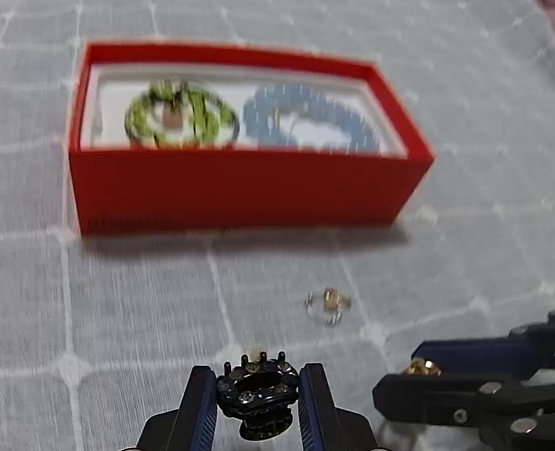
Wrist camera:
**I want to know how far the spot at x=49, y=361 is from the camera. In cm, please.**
15.0 centimeters.

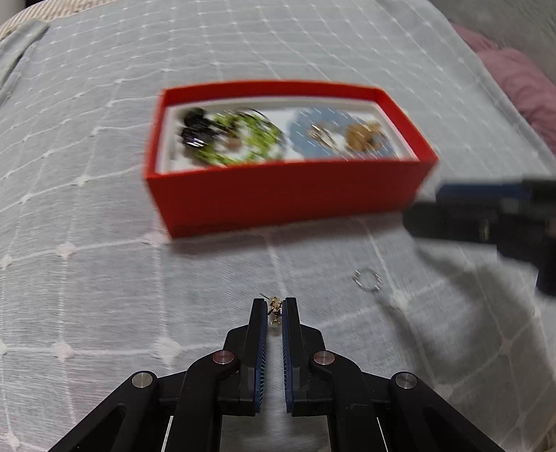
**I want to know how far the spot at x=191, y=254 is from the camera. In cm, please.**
15.1 centimeters.

